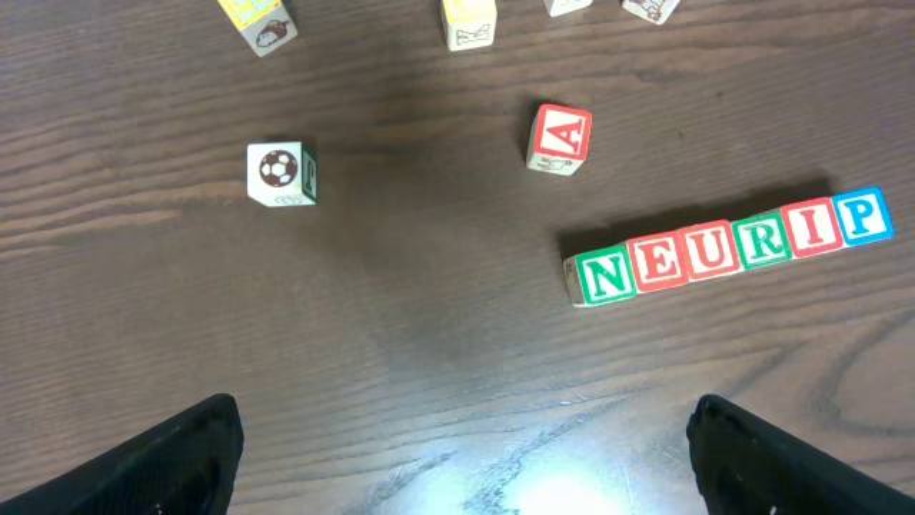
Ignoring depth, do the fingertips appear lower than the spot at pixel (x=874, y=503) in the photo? no
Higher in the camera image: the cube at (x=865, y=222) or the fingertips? the cube at (x=865, y=222)
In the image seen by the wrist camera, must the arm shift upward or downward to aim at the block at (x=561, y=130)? up
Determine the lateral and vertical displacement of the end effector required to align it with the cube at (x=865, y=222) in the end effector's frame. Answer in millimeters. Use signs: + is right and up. +227, -23
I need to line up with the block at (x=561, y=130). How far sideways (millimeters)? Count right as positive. +56
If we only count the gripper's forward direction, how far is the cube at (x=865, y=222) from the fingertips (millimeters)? 170
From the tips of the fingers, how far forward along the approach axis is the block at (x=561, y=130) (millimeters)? 194
